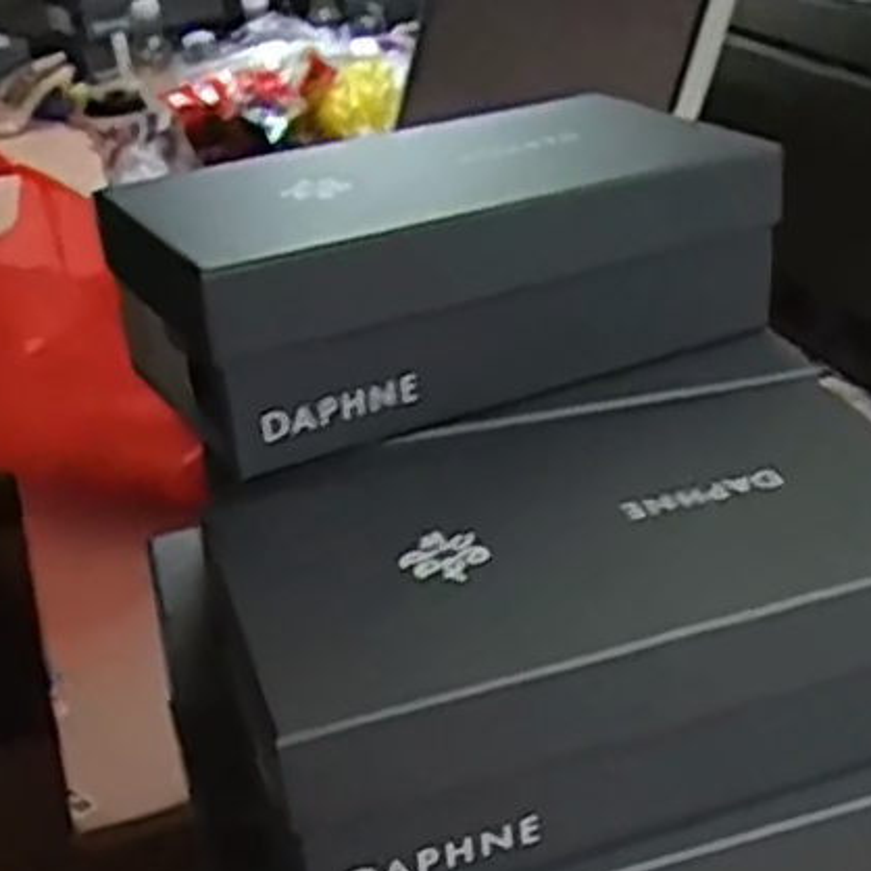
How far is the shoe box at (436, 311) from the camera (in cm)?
68.4
